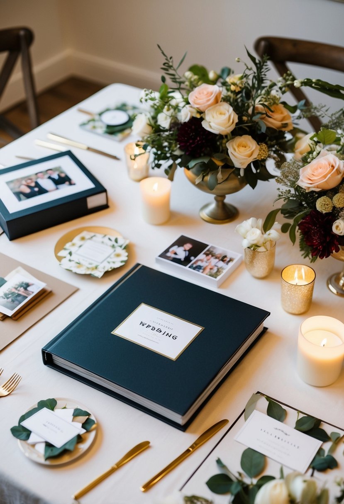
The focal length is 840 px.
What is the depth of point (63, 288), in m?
1.44
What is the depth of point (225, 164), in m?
1.48
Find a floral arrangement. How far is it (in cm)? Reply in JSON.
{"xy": [220, 120], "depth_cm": 141.7}
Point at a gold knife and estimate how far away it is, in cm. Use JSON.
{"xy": [185, 454], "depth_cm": 118.8}
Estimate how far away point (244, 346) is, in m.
1.32
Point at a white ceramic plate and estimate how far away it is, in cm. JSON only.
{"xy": [67, 454], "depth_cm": 118.4}
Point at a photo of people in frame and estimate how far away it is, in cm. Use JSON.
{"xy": [40, 183], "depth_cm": 160.5}
